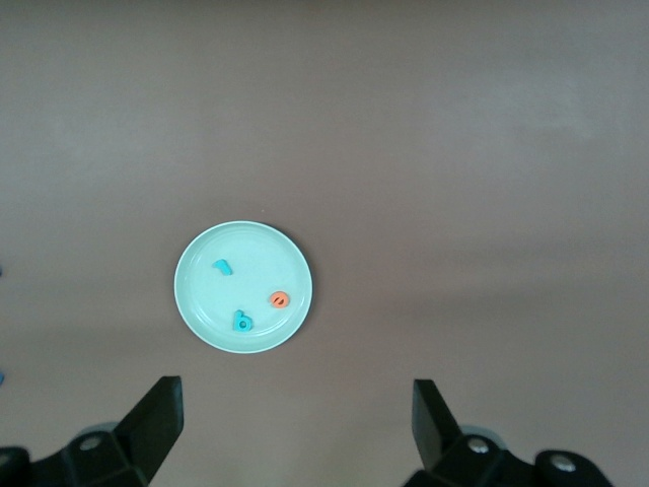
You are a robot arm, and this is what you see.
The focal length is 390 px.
1. depth of pixel (301, 155)
Use cm. Leave out the unit.
56.3
2. What's the as-the-crow-flies distance from pixel (546, 136) to pixel (625, 457)? Use cm. Leave out the unit.
56.2
3. How far does pixel (546, 136) lie from the point of view of this shot? Use cm. Leave out the unit.
57.0
4. Say the depth of pixel (404, 152). Use cm. Leave out the unit.
56.7
